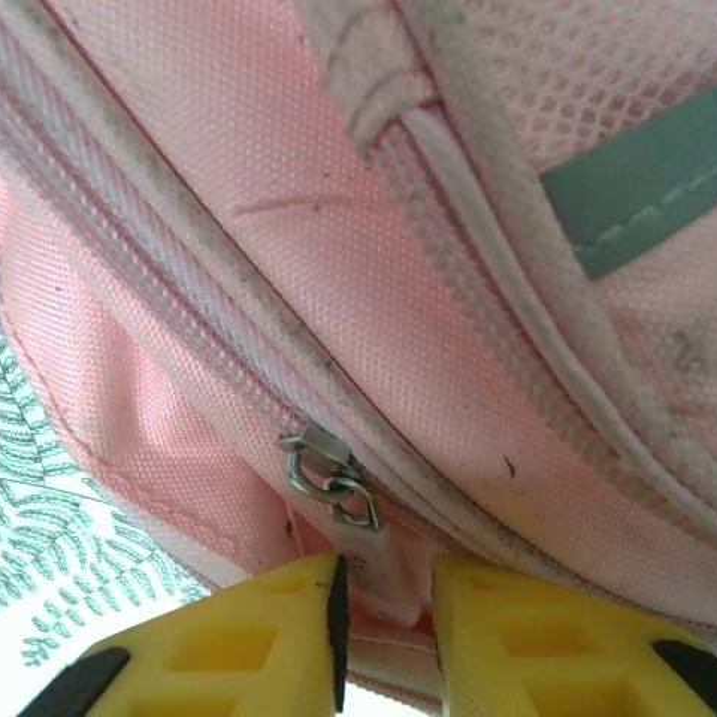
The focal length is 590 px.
Input: Measure the sideways offset of the small metal slider at <330, 480> from the jaws. Use mm.
Output: left by 8
